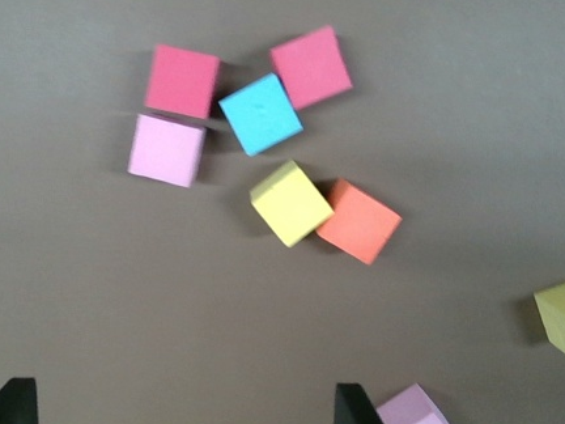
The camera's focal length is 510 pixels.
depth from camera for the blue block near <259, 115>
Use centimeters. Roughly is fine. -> Around 49 centimeters.
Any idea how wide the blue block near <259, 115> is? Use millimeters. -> Around 60 millimeters.
